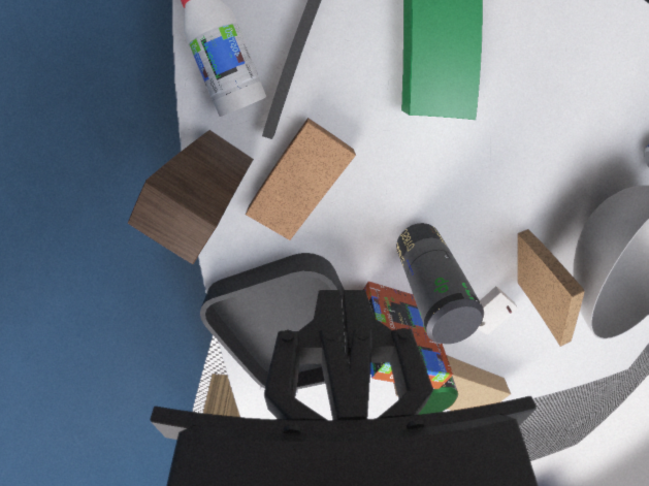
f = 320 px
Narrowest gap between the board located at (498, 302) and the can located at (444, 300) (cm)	12.3 centimeters
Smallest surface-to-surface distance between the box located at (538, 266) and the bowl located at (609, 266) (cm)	3.5 centimeters
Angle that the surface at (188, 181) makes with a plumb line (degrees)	0°
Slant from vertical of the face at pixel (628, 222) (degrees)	4°
